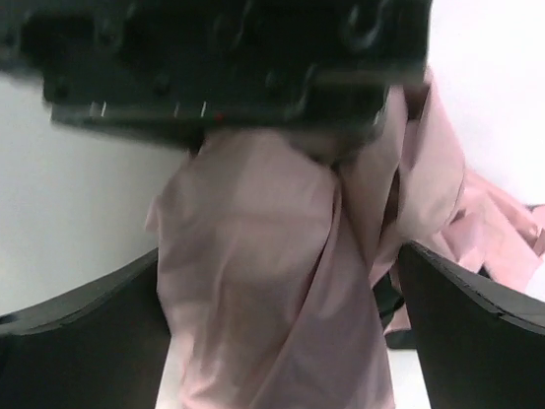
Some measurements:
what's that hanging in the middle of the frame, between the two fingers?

Crumpled pink fabric

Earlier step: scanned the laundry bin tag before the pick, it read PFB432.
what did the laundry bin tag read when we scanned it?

The laundry bin tag read PFB432.

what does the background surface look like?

It's a plain, pale white-to-grey surface with no clear markings.

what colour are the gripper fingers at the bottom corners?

Black or dark grey

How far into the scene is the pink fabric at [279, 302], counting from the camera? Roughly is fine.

4 inches.

